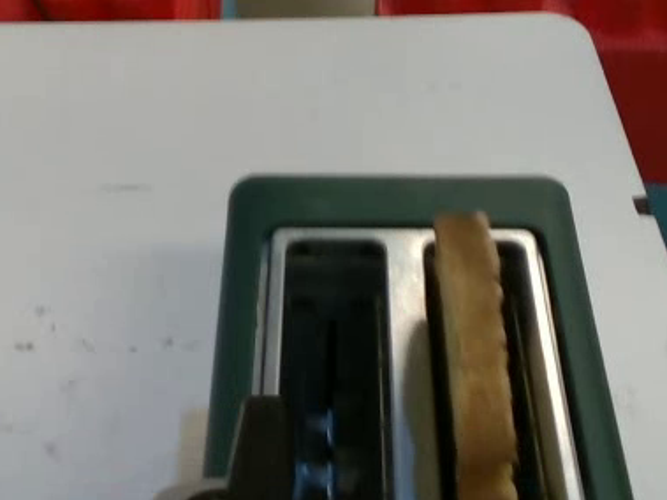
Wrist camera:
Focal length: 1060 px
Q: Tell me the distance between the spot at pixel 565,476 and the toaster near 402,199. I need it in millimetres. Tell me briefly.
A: From the spot at pixel 565,476 to the toaster near 402,199 it is 122 mm.
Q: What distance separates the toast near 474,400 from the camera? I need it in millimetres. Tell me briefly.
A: Relative to the camera, the toast near 474,400 sits at a depth of 279 mm.
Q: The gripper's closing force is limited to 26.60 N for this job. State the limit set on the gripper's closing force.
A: 26.60 N
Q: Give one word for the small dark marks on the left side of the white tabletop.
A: Smudges
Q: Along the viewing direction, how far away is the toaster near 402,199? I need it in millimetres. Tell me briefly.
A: Along the camera's viewing axis, the toaster near 402,199 is 390 mm out.
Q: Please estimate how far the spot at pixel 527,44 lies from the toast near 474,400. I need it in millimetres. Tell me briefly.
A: Between the spot at pixel 527,44 and the toast near 474,400, the distance is 500 mm.
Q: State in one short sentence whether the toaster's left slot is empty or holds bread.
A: The left slot is empty.
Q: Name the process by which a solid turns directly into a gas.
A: Sublimation
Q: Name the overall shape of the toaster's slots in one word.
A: Rectangular
